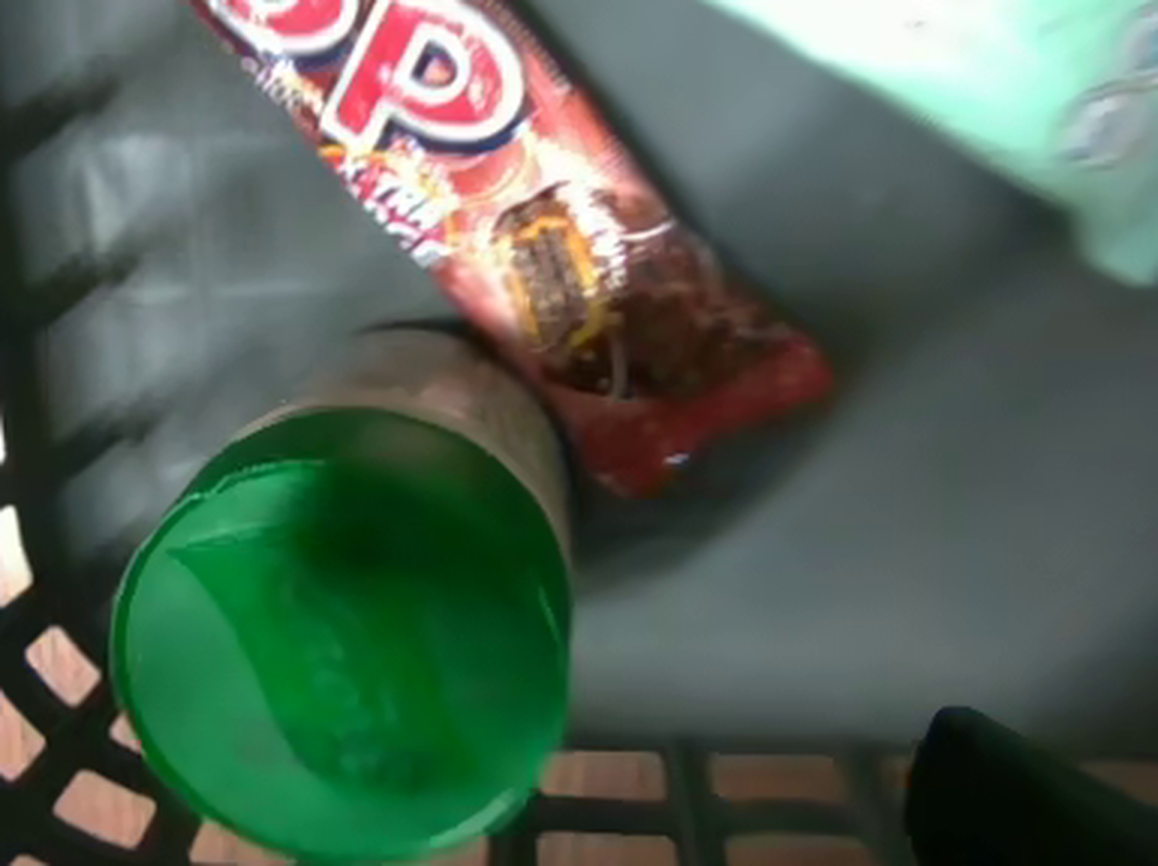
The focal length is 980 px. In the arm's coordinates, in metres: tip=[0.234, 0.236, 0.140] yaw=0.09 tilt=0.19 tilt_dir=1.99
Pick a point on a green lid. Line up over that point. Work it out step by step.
Green lid: at (344, 635)
Going straight down, the gripper lands at: (447, 588)
Gap right in the picture ≈ -0.014 m
Gap up in the picture ≈ -0.008 m
Picture right, in the arm's axes = (cos(yaw), sin(yaw)) = (cos(0.09), sin(0.09)) = (0.996, 0.090)
Picture up, in the arm's axes = (-sin(yaw), cos(yaw)) = (-0.090, 0.996)
Move = gap right × picture right + gap up × picture up = -0.014 × (0.996, 0.090) + (-0.008) × (-0.090, 0.996) = (-0.013, -0.009) m
Target = tip + move = (0.234, 0.236) + (-0.013, -0.009) = (0.221, 0.227) m
Distance to move = √((-0.013)² + (-0.009)²) = 0.016 m
Lined up before the move (within 0.02 m)? 0.016 < 0.02, so yes
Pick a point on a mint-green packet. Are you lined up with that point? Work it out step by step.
Mint-green packet: at (973, 10)
Going straight down, the gripper lands at: (447, 588)
Gap right in the picture ≈ 0.084 m
Gap up in the picture ≈ 0.081 m
Picture right, in the arm's axes = (cos(yaw), sin(yaw)) = (cos(0.09), sin(0.09)) = (0.996, 0.090)
Picture up, in the arm's axes = (-sin(yaw), cos(yaw)) = (-0.090, 0.996)
Move = gap right × picture right + gap up × picture up = 0.084 × (0.996, 0.090) + 0.081 × (-0.090, 0.996) = (0.076, 0.088) m
Target = tip + move = (0.234, 0.236) + (0.076, 0.088) = (0.310, 0.324) m
Distance to move = √(0.076² + 0.088²) = 0.116 m
Lined up (within 0.02 m)? 0.116 ≥ 0.02, so no
